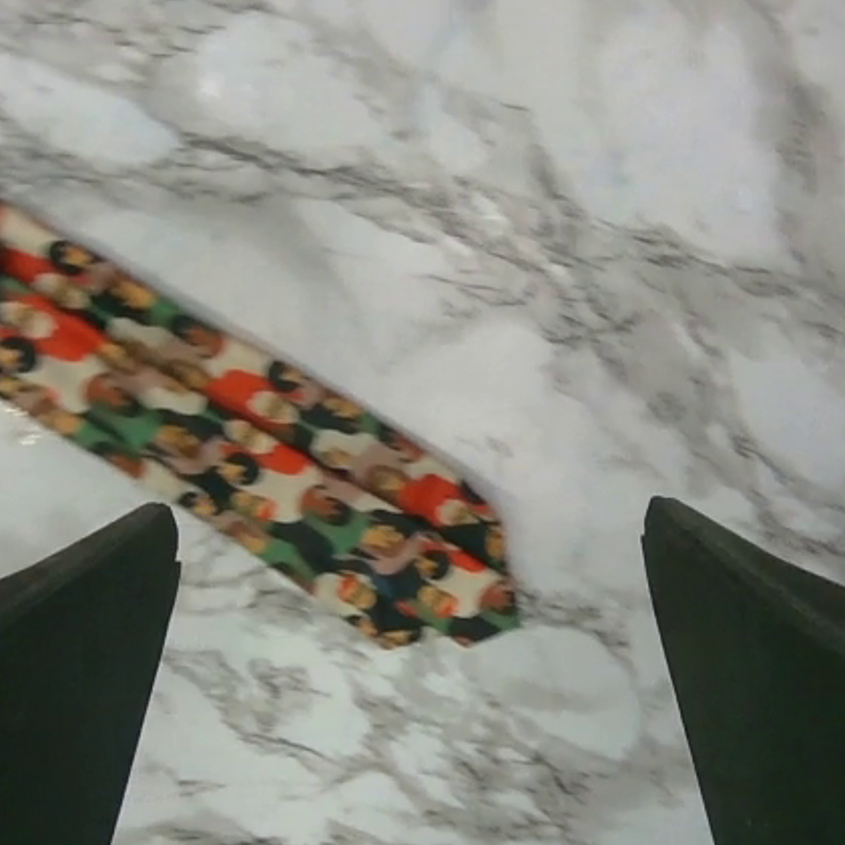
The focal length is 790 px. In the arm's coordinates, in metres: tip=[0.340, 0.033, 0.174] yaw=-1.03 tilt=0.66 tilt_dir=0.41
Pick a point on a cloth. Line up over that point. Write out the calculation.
Cloth: pixel (219, 424)
Going straight down, the gripper lands at: (383, 373)
Gap right in the picture ≈ -0.062 m
Gap up in the picture ≈ -0.016 m
Picture right, in the arm's axes = (cos(yaw), sin(yaw)) = (cos(-1.03), sin(-1.03)) = (0.515, -0.857)
Picture up, in the arm's axes = (-sin(yaw), cos(yaw)) = (0.857, 0.515)
Move = gap right × picture right + gap up × picture up = -0.062 × (0.515, -0.857) + (-0.016) × (0.857, 0.515) = (-0.046, 0.045) m
Goal = tip + move = (0.340, 0.033) + (-0.046, 0.045) = (0.294, 0.078) m
Length of the move = √((-0.046)² + 0.045²) = 0.064 m
Lined up before moving (within 0.02 m)? 0.064 ≥ 0.02, so no
